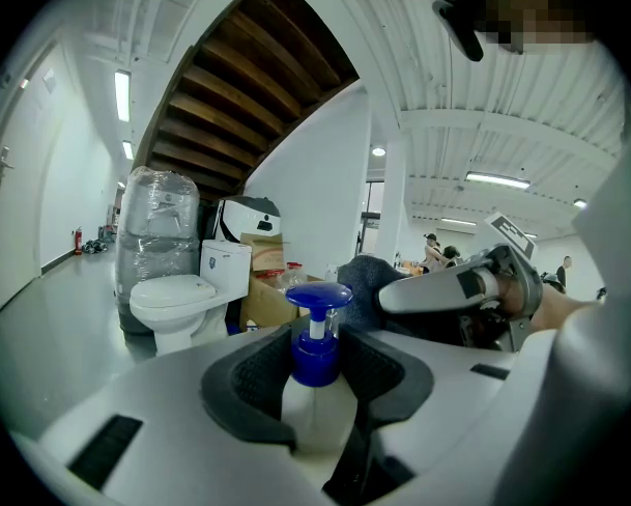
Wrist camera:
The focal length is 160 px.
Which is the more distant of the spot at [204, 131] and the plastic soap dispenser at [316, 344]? the spot at [204, 131]
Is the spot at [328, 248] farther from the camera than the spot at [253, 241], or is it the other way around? the spot at [328, 248]
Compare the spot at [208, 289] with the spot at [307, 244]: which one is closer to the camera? the spot at [208, 289]
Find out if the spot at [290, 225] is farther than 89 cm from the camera yes
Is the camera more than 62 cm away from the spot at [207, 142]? yes
